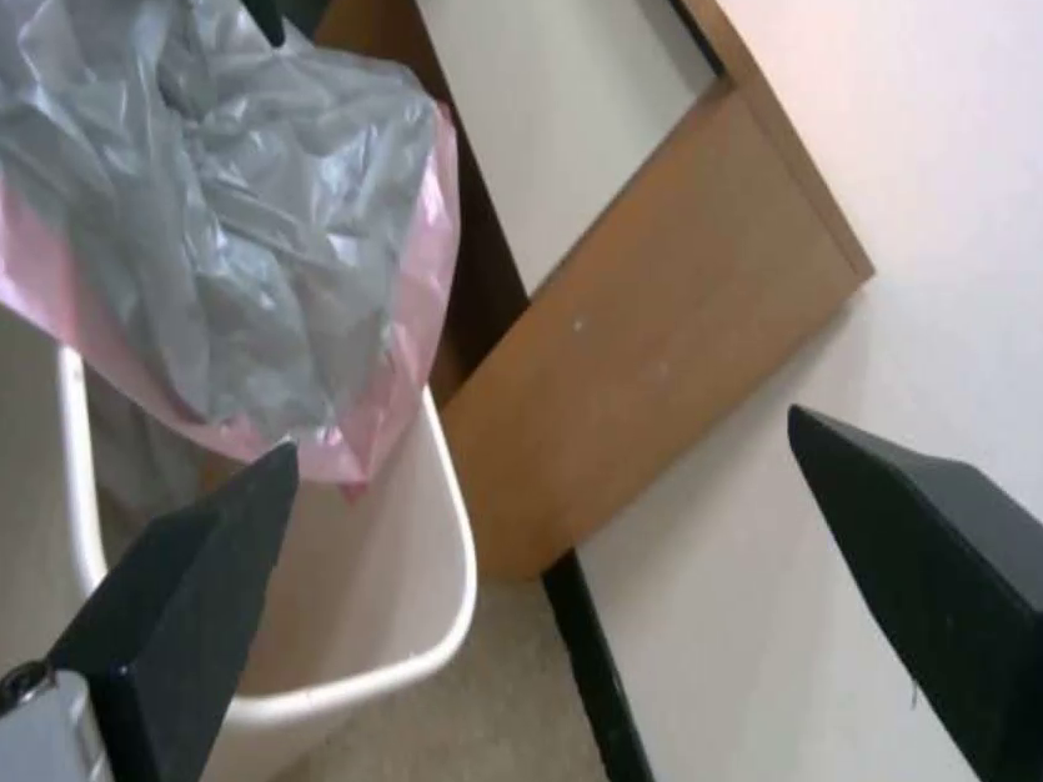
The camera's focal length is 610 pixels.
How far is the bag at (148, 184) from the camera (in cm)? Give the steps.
Real size ~ 13.5 cm
Edges: (66, 344), (243, 3)
Size in pixels = sqrt((243 - 66)**2 + (344 - 3)**2) = 384 px
Distance = focal length * real size / size in pixels = 610 * 13.5 / 384 = 21.4 cm
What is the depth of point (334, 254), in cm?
25.7
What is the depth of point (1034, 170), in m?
0.48
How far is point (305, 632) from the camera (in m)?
0.31
